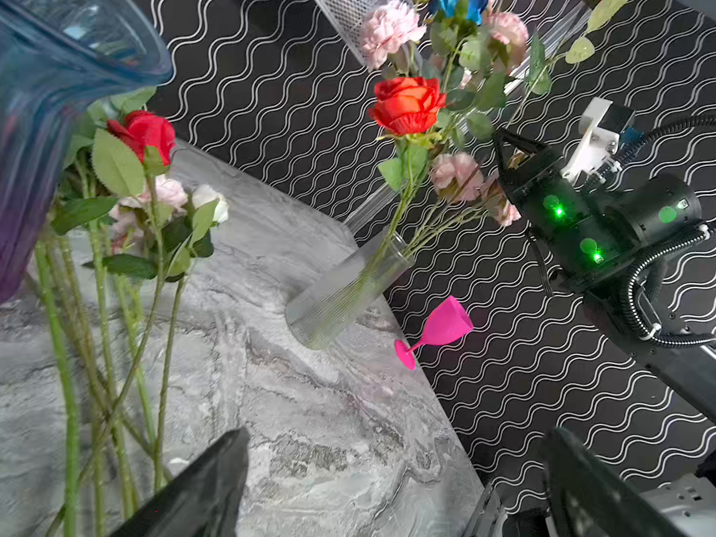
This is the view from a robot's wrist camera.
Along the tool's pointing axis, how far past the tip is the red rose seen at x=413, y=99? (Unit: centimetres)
30.6 cm.
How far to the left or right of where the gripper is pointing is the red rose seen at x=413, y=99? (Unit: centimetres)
Right: 2.0 cm.
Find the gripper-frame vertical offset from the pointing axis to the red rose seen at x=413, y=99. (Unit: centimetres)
Up: 7.9 cm.
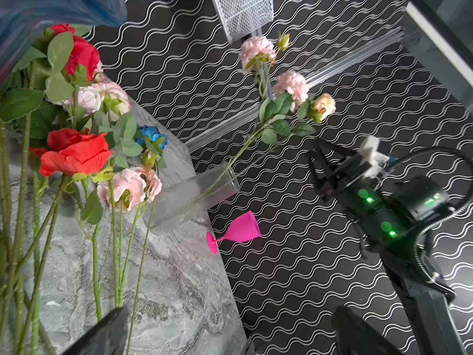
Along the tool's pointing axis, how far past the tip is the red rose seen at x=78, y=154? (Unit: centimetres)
18.0 cm.
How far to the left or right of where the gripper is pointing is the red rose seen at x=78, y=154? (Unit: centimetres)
Left: 17.6 cm.
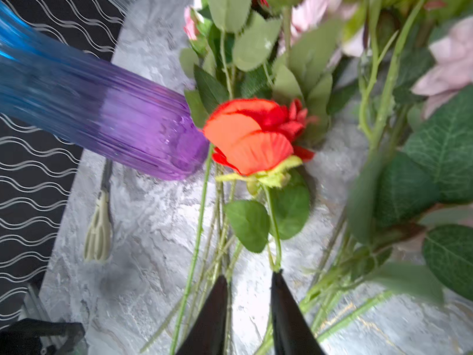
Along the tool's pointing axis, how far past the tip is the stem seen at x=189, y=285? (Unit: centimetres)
10.0 cm.
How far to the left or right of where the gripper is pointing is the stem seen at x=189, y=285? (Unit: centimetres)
Left: 7.1 cm.
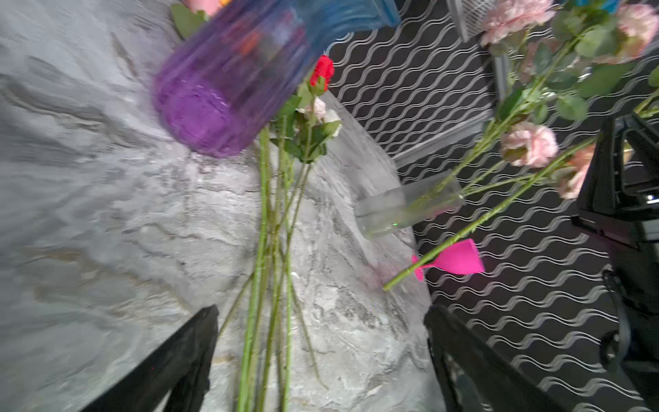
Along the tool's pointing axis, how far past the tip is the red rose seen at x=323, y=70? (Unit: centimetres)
34.3 cm.
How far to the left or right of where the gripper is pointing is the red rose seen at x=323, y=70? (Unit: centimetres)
Right: 0.4 cm.
